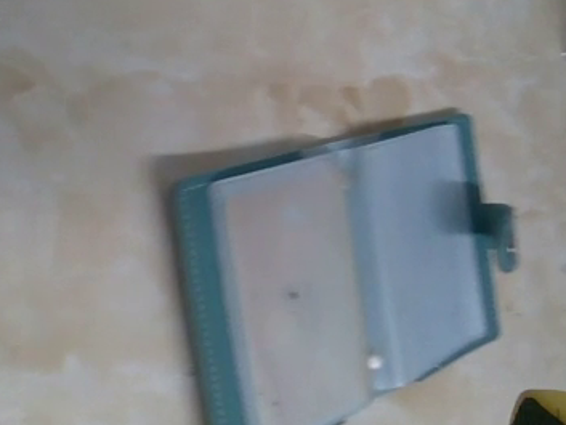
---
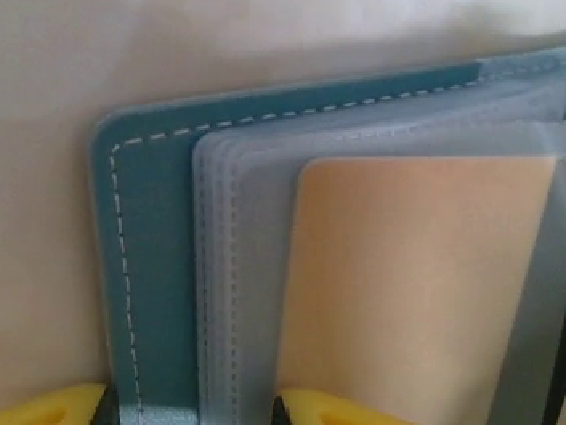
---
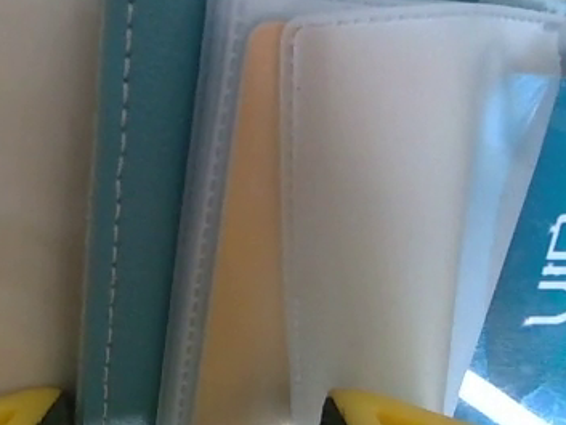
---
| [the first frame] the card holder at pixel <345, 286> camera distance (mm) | 240 |
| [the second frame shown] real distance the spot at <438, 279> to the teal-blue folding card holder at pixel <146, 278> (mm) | 41 |
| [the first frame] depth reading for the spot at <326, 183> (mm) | 235 |
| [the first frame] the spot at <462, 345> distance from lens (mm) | 287 |
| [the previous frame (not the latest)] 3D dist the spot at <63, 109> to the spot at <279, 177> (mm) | 28 |
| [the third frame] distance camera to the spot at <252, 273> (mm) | 90 |
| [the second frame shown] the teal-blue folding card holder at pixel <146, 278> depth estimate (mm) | 82 |
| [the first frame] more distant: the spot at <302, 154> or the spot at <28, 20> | spot at <302, 154> |
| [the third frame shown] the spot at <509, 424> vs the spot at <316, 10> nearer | spot at <316, 10> |
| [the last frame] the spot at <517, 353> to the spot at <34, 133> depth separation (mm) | 42 |
